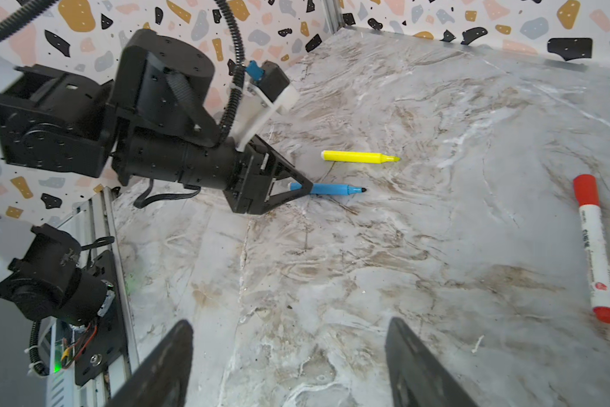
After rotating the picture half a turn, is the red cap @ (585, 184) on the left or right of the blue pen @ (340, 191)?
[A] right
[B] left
[B]
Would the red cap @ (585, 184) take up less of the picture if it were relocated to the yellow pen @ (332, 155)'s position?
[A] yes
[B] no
[A]
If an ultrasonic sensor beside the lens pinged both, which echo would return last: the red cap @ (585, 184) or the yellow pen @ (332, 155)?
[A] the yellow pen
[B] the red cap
[A]
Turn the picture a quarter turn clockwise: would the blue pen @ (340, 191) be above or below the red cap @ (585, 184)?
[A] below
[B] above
[B]
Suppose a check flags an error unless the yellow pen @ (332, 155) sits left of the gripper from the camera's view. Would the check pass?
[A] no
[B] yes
[A]
